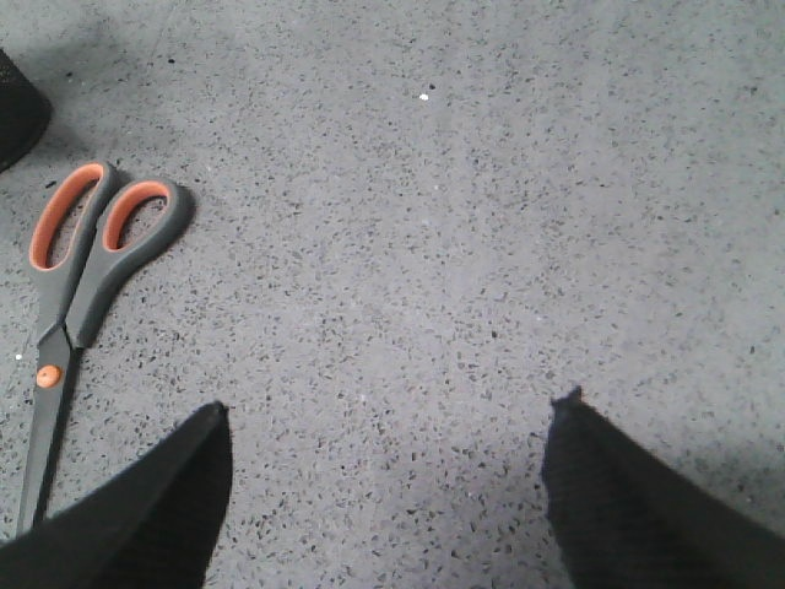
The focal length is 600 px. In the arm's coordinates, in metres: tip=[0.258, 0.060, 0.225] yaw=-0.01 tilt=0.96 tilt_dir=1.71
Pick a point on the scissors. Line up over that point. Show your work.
Scissors: at (77, 288)
Where the gripper would land: (474, 546)
Offset right in the image ~ -0.172 m
Offset up in the image ~ 0.121 m
Image right, in the arm's axes = (cos(yaw), sin(yaw)) = (cos(-0.01), sin(-0.01)) = (1.000, -0.010)
Image up, in the arm's axes = (-sin(yaw), cos(yaw)) = (0.010, 1.000)
Move = offset right * image right + offset up * image up = -0.172 * (1.000, -0.010) + 0.121 * (0.010, 1.000) = (-0.171, 0.123) m
Target = tip + move = (0.258, 0.060) + (-0.171, 0.123) = (0.087, 0.183) m
Length of the move = sqrt((-0.171)**2 + 0.123**2) = 0.211 m
Already lined up (within 0.02 m)? 0.211 >= 0.02, so no
